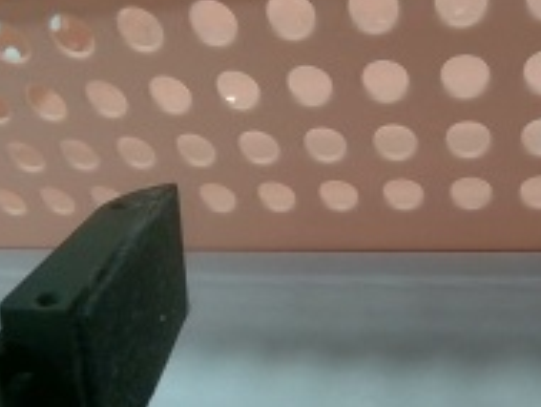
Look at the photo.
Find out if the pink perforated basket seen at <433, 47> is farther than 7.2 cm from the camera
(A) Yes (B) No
(A)
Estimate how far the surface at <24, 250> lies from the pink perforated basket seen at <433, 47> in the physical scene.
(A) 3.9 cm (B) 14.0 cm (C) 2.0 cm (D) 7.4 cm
(B)
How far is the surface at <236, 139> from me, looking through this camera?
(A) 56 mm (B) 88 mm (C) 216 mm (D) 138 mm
(D)
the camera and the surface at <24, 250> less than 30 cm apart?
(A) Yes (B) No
(A)
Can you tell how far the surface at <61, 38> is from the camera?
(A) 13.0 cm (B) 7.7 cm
(A)
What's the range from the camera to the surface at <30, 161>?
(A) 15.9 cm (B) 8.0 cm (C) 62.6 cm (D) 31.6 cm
(A)
